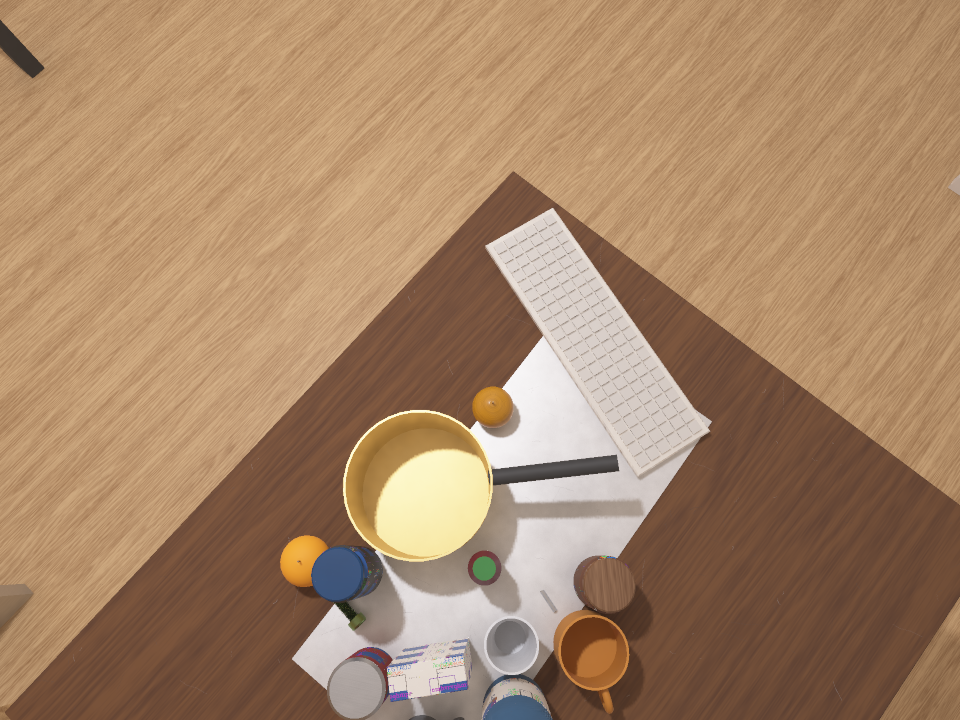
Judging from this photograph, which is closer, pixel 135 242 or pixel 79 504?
pixel 79 504

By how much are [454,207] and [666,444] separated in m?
1.313

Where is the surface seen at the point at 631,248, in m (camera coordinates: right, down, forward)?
(0.455, -0.335, 2.111)

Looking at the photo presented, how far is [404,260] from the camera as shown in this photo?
211.5 centimetres

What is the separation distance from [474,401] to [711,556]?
41.0cm

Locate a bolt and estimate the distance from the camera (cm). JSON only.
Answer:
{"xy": [351, 615], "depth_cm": 98.7}

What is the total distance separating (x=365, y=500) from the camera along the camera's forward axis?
1.041m

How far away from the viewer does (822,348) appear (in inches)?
79.45

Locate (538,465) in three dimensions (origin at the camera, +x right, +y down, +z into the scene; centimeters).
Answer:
(7.8, 14.0, 93.2)

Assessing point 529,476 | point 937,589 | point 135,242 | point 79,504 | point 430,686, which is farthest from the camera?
point 135,242

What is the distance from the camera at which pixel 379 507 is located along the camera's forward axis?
103.8 centimetres

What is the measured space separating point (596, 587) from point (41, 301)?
194.3 cm

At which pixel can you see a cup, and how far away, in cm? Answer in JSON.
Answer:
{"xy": [511, 645], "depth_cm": 98.4}

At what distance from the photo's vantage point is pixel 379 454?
1.059 meters

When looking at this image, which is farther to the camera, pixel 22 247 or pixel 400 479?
pixel 22 247

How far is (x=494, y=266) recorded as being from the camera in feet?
3.750

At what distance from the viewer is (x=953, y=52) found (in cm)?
227.2

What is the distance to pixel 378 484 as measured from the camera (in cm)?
104.7

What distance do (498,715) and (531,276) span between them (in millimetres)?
632
